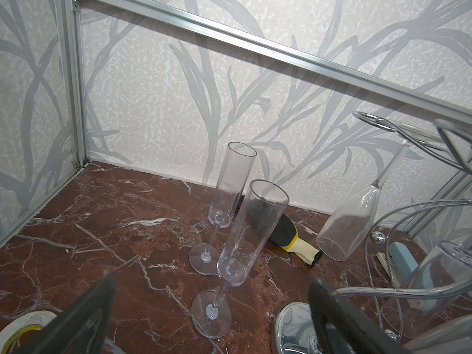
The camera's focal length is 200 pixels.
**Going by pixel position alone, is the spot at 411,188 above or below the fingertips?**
above

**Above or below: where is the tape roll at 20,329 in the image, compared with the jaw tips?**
below

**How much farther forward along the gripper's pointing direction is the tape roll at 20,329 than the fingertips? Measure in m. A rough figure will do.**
approximately 0.09 metres

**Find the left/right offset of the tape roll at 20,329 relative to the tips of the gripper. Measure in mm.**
left: 247 millimetres

